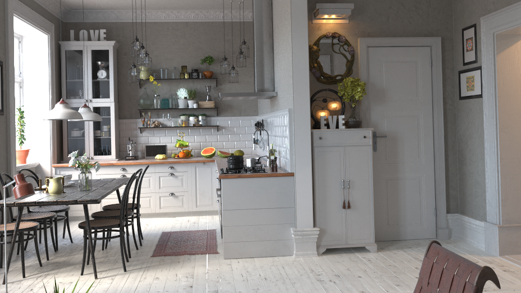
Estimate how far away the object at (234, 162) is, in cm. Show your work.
Endpoints: (227, 162), (243, 162)
Physical size ≈ 17.8 cm
Apparent size = 243 − 227 = 16 px
Focal length ≈ 500 px
Depth = focal length × physical size ÷ apparent size = 500 × 17.8 ÷ 16 = 556.2 cm
